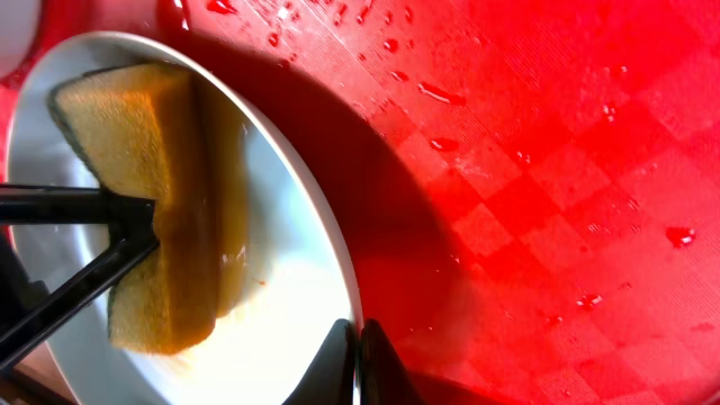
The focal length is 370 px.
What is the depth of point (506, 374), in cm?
10.9
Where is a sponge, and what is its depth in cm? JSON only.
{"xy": [124, 111], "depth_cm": 10.9}
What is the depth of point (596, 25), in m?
0.07
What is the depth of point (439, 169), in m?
0.10
